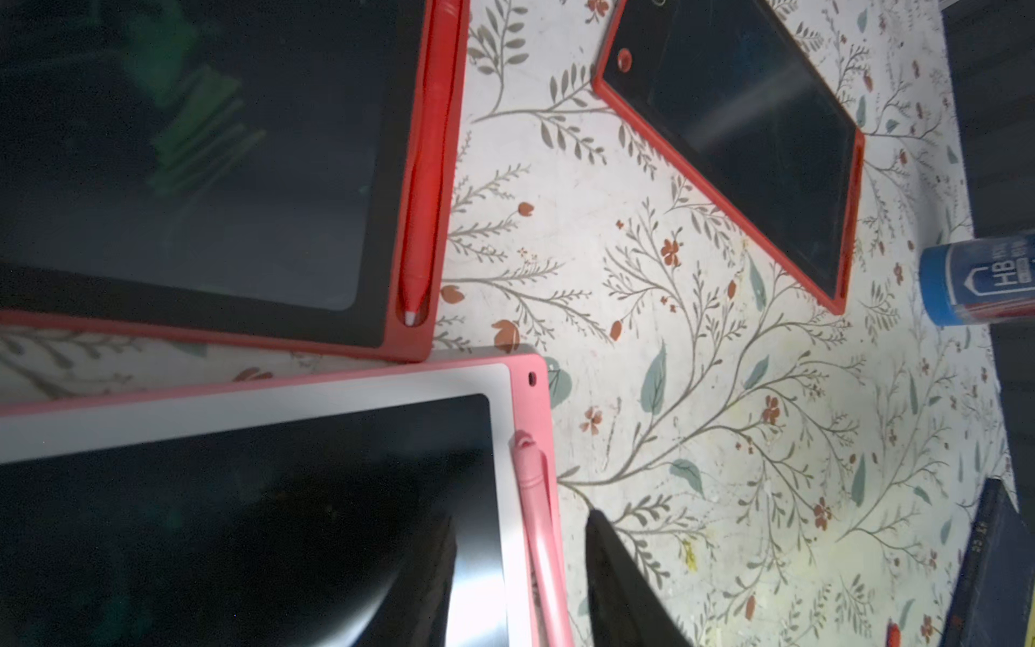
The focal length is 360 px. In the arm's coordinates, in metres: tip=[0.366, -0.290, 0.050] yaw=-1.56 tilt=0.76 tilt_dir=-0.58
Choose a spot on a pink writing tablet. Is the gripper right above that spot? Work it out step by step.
Pink writing tablet: at (225, 408)
Going straight down, the gripper lands at: (478, 497)
Gap right in the image ~ -0.069 m
Gap up in the image ~ 0.029 m
Image right, in the arm's axes = (cos(yaw), sin(yaw)) = (cos(-1.56), sin(-1.56)) = (0.011, -1.000)
Image up, in the arm's axes = (-sin(yaw), cos(yaw)) = (1.000, 0.011)
Move = gap right * image right + gap up * image up = -0.069 * (0.011, -1.000) + 0.029 * (1.000, 0.011) = (0.028, 0.069) m
Goal = tip + move = (0.366, -0.290) + (0.028, 0.069) = (0.394, -0.221) m
Length of the move = sqrt(0.028**2 + 0.069**2) = 0.074 m
Lined up (within 0.02 m)? 0.074 >= 0.02, so no
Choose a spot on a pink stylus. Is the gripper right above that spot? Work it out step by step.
Pink stylus: at (537, 532)
Going straight down, the gripper lands at: (478, 497)
Gap right in the image ~ 0.022 m
Gap up in the image ~ -0.014 m
Image right, in the arm's axes = (cos(yaw), sin(yaw)) = (cos(-1.56), sin(-1.56)) = (0.011, -1.000)
Image up, in the arm's axes = (-sin(yaw), cos(yaw)) = (1.000, 0.011)
Move = gap right * image right + gap up * image up = 0.022 * (0.011, -1.000) + (-0.014) * (1.000, 0.011) = (-0.014, -0.022) m
Goal = tip + move = (0.366, -0.290) + (-0.014, -0.022) = (0.352, -0.312) m
Length of the move = sqrt((-0.014)**2 + (-0.022)**2) = 0.026 m
Lined up (within 0.02 m)? 0.026 >= 0.02, so no
